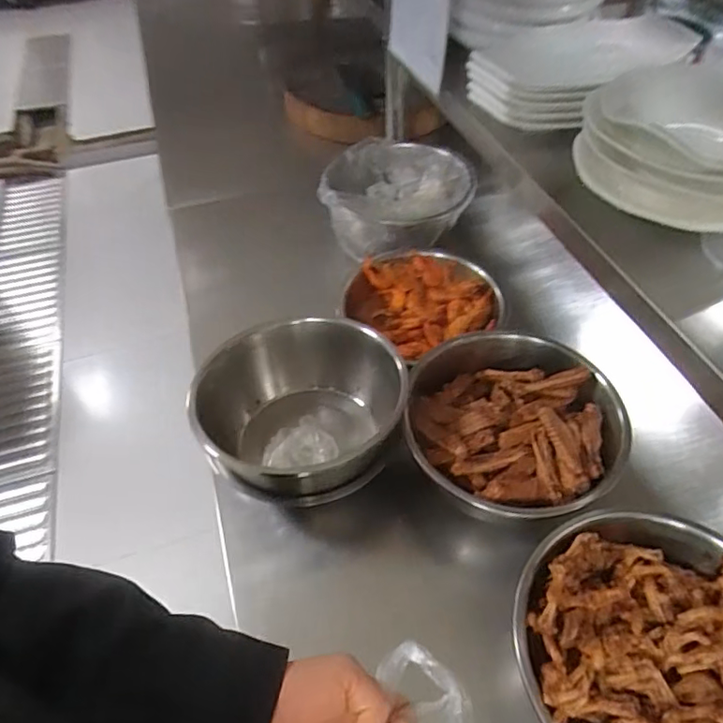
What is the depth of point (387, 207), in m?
1.00
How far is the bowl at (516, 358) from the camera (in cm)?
71.5
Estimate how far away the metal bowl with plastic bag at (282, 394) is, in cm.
73.4
